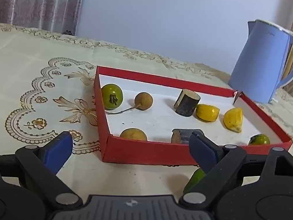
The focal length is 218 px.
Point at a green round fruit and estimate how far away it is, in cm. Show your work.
Location: (112, 95)
Endpoints: (110, 83), (115, 109)
Apparent span = sqrt((115 - 110)**2 + (109 - 83)**2) = 26 px
Physical span ~ 3.5 cm
Distance from the camera = focal length * physical span / apparent span = 218 * 3.5 / 26 = 29.3 cm
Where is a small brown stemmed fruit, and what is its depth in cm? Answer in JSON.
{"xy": [143, 101], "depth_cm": 31.7}
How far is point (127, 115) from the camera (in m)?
0.301
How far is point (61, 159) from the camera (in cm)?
11.3
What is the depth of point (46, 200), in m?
0.061
